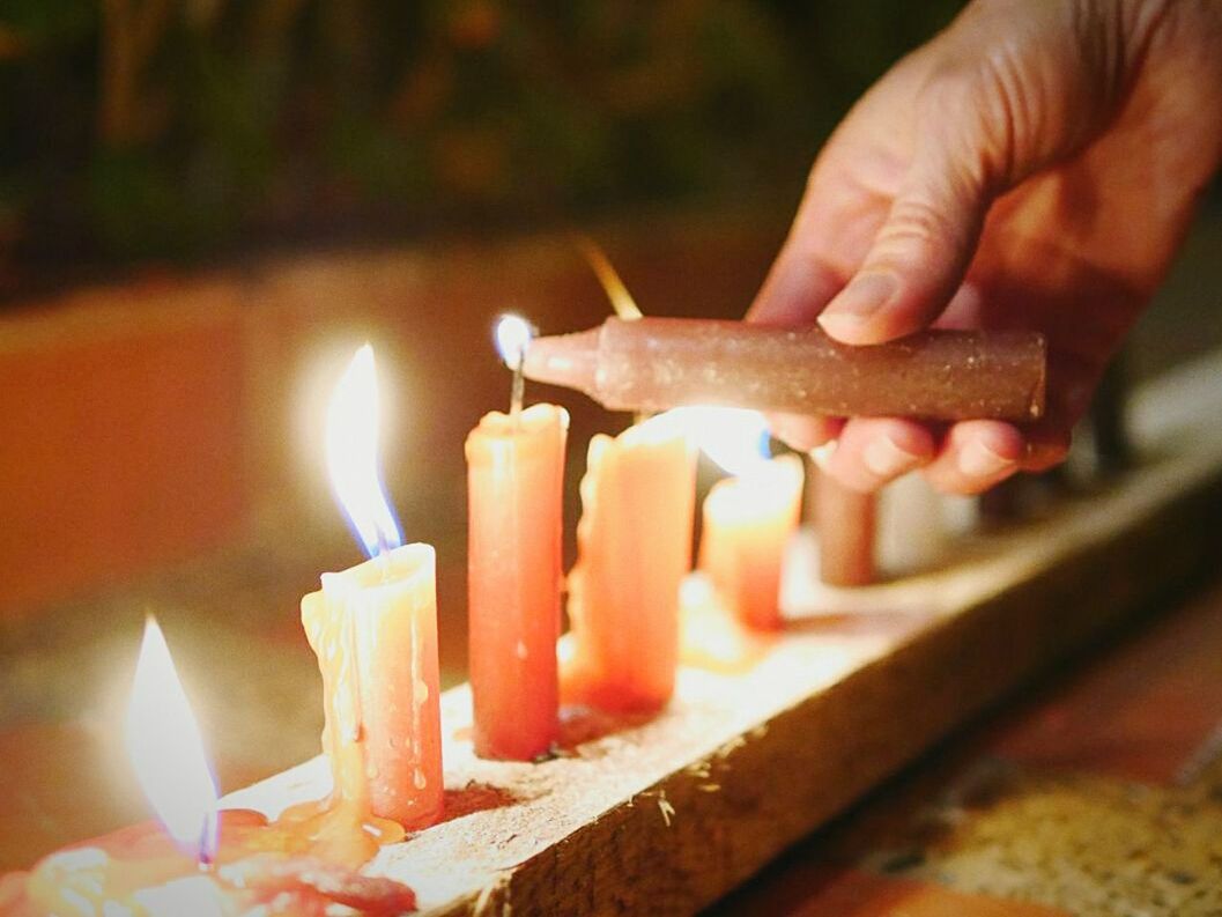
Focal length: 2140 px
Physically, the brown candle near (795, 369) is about 0.118 meters in length.
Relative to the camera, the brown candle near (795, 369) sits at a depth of 0.489 meters.
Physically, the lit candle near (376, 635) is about 0.102 meters in length.
